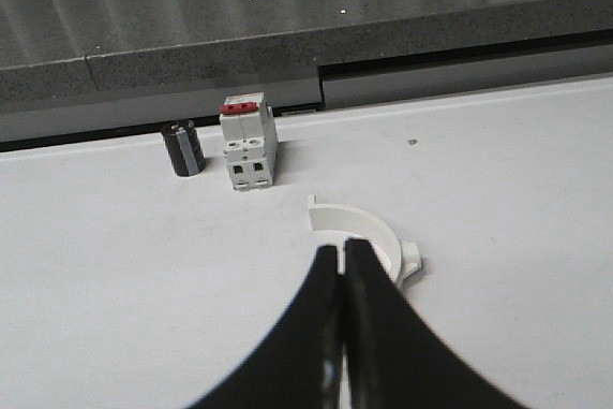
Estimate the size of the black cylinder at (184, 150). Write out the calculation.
True size ~ 5.2 cm
Opposite edges: (175, 121), (192, 176)
Size in the image = sqrt((192 - 175)**2 + (176 - 121)**2) = 58 px
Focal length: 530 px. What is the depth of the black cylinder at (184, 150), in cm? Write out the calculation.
Distance from the camera = focal length * true size / size in the image = 530 * 5.2 / 58 = 47.5 cm
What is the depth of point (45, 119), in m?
0.584
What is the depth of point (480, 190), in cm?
42.0
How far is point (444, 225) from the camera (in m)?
0.389
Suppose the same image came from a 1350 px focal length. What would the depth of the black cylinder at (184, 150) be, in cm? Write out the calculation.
Distance from the camera = focal length * true size / size in the image = 1350 * 5.2 / 58 = 121.0 cm
